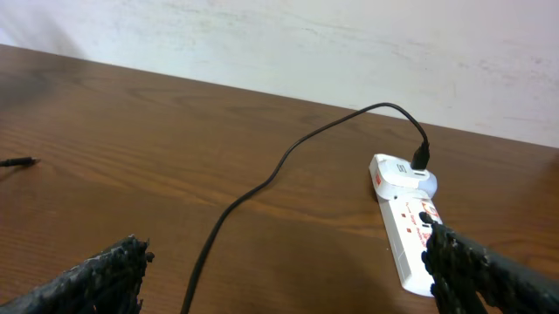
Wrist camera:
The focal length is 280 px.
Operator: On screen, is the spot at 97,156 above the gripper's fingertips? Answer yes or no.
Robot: yes
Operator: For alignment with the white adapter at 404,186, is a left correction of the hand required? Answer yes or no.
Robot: no
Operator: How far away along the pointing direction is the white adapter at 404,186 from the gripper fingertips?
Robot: 211 mm
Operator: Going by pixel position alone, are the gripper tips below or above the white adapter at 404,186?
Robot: below
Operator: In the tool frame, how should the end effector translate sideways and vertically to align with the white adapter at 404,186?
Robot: 146 mm right, 96 mm down
